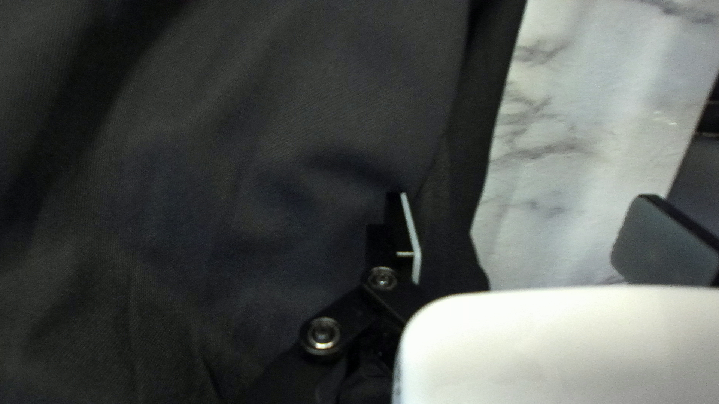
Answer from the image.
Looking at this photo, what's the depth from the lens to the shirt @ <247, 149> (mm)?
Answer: about 147 millimeters
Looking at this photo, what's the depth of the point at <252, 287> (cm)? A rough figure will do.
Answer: about 16 centimeters
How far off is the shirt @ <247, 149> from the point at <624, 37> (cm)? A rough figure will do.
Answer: about 22 centimeters
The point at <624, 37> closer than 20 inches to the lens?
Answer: yep
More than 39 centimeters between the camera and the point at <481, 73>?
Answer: nope
